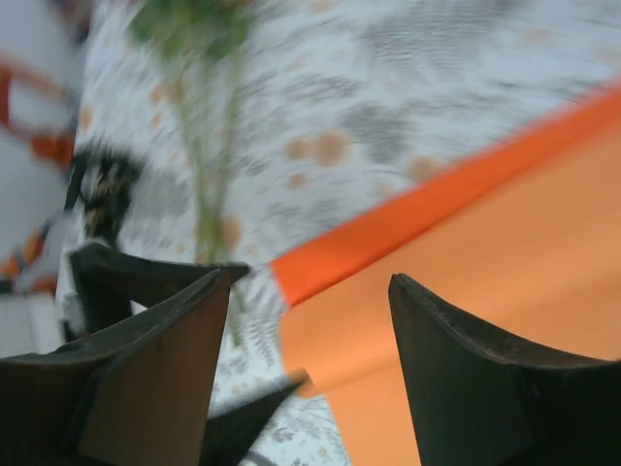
Operator: Can you tell how far point [290, 33] is from the camera (inches)? Digits only.
Robot: 17.6
Operator: the depth at point [450, 173] (inches)? Digits only.
Robot: 14.2
Operator: What is the distance between the camera and point [318, 80] (inches)? Digits only.
Robot: 16.9
Operator: Camera distance of point [499, 195] (inches)? Digits only.
Robot: 13.5
